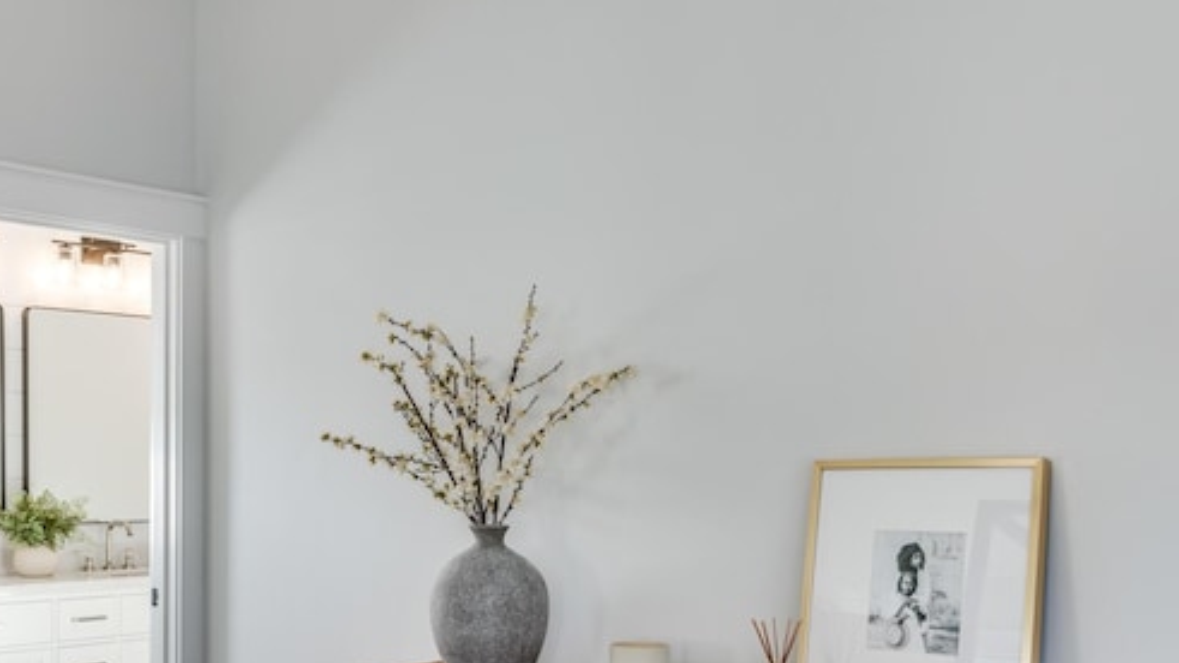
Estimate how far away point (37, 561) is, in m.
5.34
